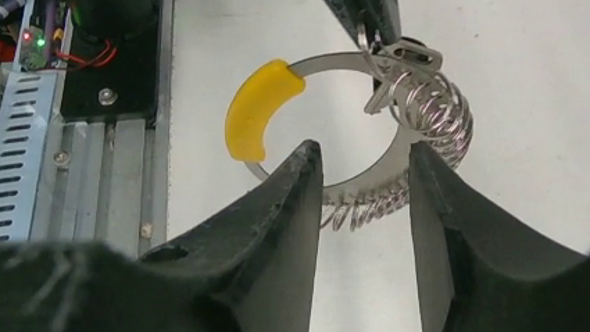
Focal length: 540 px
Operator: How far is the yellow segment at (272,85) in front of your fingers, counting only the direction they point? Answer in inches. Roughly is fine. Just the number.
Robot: 2
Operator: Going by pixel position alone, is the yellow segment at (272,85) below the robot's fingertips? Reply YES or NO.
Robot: NO.
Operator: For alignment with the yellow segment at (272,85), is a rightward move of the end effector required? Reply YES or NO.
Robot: NO.
